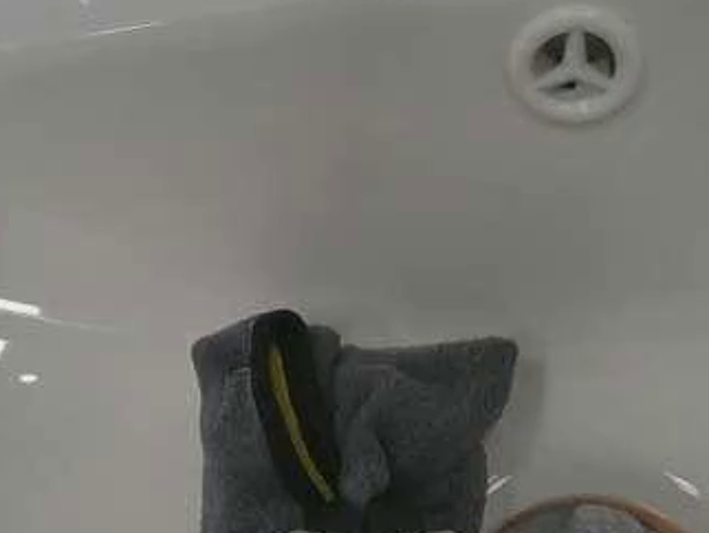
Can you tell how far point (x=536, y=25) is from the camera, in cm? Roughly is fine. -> ~19 centimetres.
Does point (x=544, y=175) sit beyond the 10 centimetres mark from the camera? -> Yep.
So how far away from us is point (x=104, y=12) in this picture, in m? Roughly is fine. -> ~0.23 metres.
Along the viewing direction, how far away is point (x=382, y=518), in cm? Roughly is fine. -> ~21 centimetres.
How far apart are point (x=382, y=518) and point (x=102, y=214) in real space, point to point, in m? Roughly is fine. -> ~0.12 metres.
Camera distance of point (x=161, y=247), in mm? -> ~255 millimetres.
